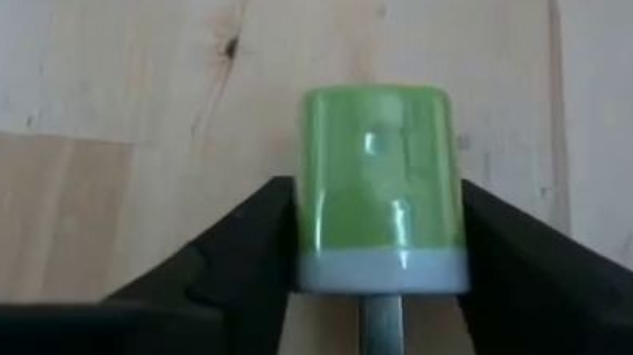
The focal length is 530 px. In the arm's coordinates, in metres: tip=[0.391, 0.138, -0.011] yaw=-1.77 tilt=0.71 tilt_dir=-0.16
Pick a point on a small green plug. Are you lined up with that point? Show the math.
Small green plug: at (377, 181)
Going straight down, the gripper lands at: (371, 200)
Error right in the image ≈ -0.001 m
Error up in the image ≈ -0.002 m
Image right, in the arm's axes = (cos(yaw), sin(yaw)) = (cos(-1.77), sin(-1.77)) = (-0.198, -0.980)
Image up, in the arm's axes = (-sin(yaw), cos(yaw)) = (0.980, -0.198)
Move = error right * image right + error up * image up = -0.001 * (-0.198, -0.980) + (-0.002) * (0.980, -0.198) = (-0.002, 0.001) m
New position = tip + move = (0.391, 0.138) + (-0.002, 0.001) = (0.389, 0.139) m
Distance to move = sqrt((-0.002)^2 + 0.001^2) = 0.002 m
Lined up (within 0.02 m)? 0.002 < 0.02, so yes
